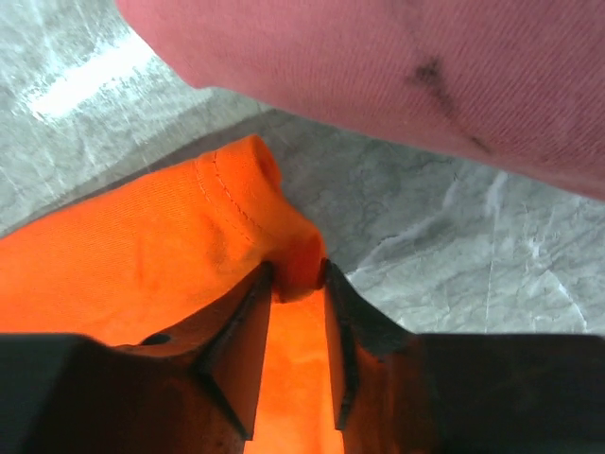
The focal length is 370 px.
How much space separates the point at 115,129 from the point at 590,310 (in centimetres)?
20.5

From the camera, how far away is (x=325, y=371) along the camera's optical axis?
0.184 m

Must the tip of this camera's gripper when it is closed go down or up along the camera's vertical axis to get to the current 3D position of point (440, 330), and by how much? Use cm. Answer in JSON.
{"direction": "down", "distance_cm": 3.1}

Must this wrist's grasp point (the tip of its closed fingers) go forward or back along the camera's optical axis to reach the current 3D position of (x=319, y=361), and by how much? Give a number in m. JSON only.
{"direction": "forward", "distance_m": 0.032}

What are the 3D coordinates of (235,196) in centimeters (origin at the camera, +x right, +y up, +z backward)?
(-2.5, 1.0, -12.4)

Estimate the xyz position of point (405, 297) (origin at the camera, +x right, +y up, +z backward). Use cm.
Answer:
(4.1, -3.1, -16.1)

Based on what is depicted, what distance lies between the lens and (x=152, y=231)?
0.136 meters

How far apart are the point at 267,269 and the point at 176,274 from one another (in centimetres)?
4.0

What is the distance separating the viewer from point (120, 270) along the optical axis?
0.148 metres

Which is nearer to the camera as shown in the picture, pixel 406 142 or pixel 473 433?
pixel 473 433

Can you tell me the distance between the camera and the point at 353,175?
128 mm

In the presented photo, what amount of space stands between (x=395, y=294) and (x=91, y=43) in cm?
14.0

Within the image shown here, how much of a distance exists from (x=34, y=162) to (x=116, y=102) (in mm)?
40

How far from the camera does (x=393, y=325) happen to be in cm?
8.5

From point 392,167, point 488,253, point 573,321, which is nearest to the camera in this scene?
point 392,167

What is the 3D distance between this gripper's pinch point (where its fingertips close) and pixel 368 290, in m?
0.033

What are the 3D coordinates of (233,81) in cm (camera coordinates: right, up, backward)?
(-1.5, 2.9, -7.4)

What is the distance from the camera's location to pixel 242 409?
0.299ft

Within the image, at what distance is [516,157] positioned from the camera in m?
0.060

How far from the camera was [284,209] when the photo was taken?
0.128m

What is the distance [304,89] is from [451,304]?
130 mm

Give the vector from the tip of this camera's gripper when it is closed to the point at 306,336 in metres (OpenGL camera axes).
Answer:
(0.004, -0.033, -0.023)

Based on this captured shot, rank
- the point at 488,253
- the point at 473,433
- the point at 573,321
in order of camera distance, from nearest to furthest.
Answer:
the point at 473,433 < the point at 488,253 < the point at 573,321

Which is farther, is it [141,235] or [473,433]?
[141,235]

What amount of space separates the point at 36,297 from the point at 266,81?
15.6 centimetres

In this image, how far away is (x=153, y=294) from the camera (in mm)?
157

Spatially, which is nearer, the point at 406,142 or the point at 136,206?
the point at 406,142
